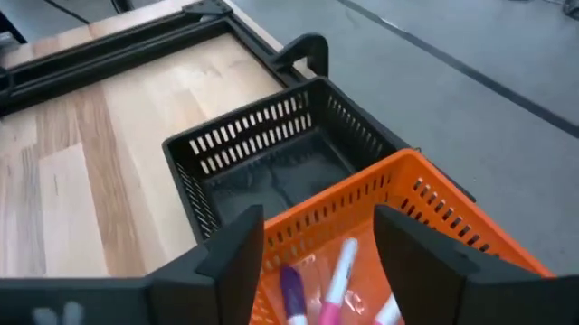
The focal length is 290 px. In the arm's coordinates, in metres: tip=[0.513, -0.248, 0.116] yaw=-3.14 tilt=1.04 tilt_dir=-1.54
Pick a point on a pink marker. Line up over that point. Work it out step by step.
Pink marker: pixel (340, 278)
Spot straight below the gripper: (313, 299)
Gap right in the picture ≈ 0.019 m
Gap up in the picture ≈ 0.010 m
Picture right, in the arm's axes = (cos(yaw), sin(yaw)) = (cos(-3.14), sin(-3.14)) = (-1.000, -0.002)
Picture up, in the arm's axes = (-sin(yaw), cos(yaw)) = (0.002, -1.000)
Move = gap right · picture right + gap up · picture up = 0.019 · (-1.000, -0.002) + 0.010 · (0.002, -1.000) = (-0.019, -0.010) m
New position = tip + move = (0.513, -0.248) + (-0.019, -0.010) = (0.494, -0.258) m
Length of the move = √((-0.019)² + (-0.010)²) = 0.021 m
Lined up before moving (within 0.02 m)? 0.021 ≥ 0.02, so no
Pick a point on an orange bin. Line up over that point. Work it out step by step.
Orange bin: pixel (403, 183)
Spot straight below the gripper: (313, 299)
Gap right in the picture ≈ 0.070 m
Gap up in the picture ≈ 0.073 m
Picture right, in the arm's axes = (cos(yaw), sin(yaw)) = (cos(-3.14), sin(-3.14)) = (-1.000, -0.002)
Picture up, in the arm's axes = (-sin(yaw), cos(yaw)) = (0.002, -1.000)
Move = gap right · picture right + gap up · picture up = 0.070 · (-1.000, -0.002) + 0.073 · (0.002, -1.000) = (-0.070, -0.073) m
New position = tip + move = (0.513, -0.248) + (-0.070, -0.073) = (0.443, -0.321) m
Length of the move = √((-0.070)² + (-0.073)²) = 0.101 m
Lined up before moving (within 0.02 m)? 0.101 ≥ 0.02, so no
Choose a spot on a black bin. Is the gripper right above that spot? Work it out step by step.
Black bin: pixel (276, 150)
Spot straight below the gripper: (313, 299)
Gap right in the picture ≈ -0.030 m
Gap up in the picture ≈ 0.136 m
Picture right, in the arm's axes = (cos(yaw), sin(yaw)) = (cos(-3.14), sin(-3.14)) = (-1.000, -0.002)
Picture up, in the arm's axes = (-sin(yaw), cos(yaw)) = (0.002, -1.000)
Move = gap right · picture right + gap up · picture up = -0.030 · (-1.000, -0.002) + 0.136 · (0.002, -1.000) = (0.030, -0.136) m
New position = tip + move = (0.513, -0.248) + (0.030, -0.136) = (0.543, -0.384) m
Length of the move = √(0.030² + (-0.136)²) = 0.139 m
Lined up (within 0.02 m)? 0.139 ≥ 0.02, so no
